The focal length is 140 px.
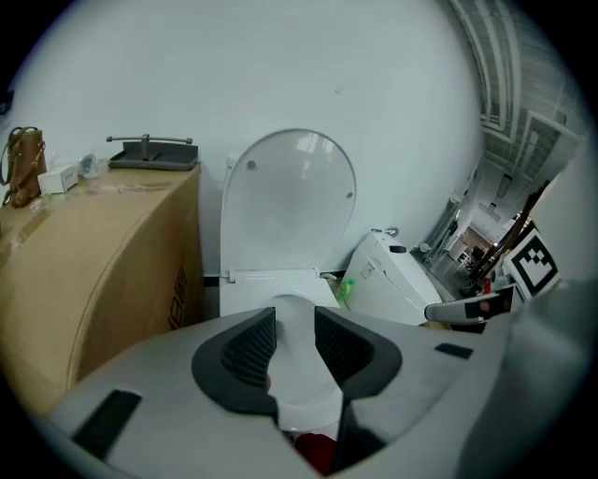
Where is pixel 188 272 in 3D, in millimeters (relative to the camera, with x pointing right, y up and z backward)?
(-328, -100, -356)

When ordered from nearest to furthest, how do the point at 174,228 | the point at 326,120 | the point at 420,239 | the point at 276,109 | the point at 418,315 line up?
the point at 174,228 → the point at 276,109 → the point at 326,120 → the point at 418,315 → the point at 420,239

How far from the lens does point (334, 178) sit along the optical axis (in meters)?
0.34

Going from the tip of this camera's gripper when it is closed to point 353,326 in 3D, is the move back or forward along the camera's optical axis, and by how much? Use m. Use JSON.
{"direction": "back", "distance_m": 0.035}

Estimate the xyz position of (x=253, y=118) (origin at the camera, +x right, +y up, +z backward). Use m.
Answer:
(-0.141, 0.385, -0.358)

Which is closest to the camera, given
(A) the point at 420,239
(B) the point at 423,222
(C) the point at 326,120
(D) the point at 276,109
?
(D) the point at 276,109

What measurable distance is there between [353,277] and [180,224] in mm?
975

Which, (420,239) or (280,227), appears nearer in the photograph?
(280,227)

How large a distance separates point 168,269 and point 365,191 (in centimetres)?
85.4

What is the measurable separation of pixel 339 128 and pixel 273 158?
39.5 centimetres

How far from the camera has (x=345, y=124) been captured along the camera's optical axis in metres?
0.46

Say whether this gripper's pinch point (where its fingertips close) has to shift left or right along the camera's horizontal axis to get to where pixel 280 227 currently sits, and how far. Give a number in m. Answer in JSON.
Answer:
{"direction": "left", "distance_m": 0.052}

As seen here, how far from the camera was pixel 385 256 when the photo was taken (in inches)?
28.93

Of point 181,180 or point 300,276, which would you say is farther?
point 300,276

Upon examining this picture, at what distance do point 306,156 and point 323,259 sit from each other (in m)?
0.34

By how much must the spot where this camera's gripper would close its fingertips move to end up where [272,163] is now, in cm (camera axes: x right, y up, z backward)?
(-6.1, 21.2, -16.1)

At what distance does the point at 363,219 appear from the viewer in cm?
83.7

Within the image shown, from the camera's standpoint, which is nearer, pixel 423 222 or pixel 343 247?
pixel 343 247

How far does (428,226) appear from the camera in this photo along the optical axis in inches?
55.13

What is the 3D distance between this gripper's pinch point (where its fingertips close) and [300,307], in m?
0.41

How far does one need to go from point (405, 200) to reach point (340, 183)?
0.87 m

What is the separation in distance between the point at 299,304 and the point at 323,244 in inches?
9.00

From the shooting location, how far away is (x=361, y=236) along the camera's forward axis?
3.080 feet

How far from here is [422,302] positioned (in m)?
0.56

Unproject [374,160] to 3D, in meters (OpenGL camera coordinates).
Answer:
(0.378, 0.392, -0.600)

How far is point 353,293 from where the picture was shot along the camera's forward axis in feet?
2.99

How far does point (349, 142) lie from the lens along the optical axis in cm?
50.9
